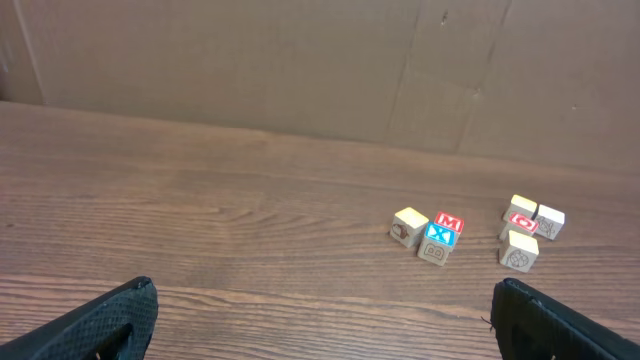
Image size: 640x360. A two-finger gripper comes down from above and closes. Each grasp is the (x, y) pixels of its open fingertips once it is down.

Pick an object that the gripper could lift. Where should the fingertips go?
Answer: [[386, 221], [461, 252]]

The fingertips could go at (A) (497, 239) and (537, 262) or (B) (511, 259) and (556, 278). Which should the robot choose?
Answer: A

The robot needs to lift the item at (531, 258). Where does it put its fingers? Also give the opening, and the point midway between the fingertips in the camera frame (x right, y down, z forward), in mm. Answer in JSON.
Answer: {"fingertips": [[490, 247], [538, 265]], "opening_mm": 52, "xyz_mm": [223, 87, 372]}

